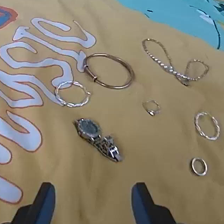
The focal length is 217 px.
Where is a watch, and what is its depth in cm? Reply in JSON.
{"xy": [98, 138], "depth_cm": 21.0}
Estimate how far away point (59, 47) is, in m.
0.277
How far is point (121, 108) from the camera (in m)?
0.242
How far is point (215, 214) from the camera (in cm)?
18.0
